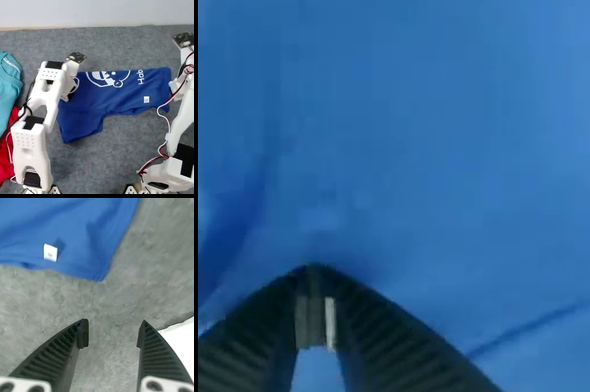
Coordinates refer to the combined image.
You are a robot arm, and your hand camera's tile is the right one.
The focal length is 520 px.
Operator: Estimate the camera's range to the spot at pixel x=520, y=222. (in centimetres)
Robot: Approx. 13.7 cm
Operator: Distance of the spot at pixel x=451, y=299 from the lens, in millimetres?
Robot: Approx. 144 mm
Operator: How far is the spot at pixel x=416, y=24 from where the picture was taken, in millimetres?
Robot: Approx. 112 mm
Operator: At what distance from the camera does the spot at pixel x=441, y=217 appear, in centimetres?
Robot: Approx. 13.3 cm
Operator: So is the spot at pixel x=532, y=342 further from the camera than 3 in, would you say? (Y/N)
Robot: Y
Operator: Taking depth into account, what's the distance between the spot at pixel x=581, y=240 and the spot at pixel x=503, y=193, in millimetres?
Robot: Approx. 27 mm
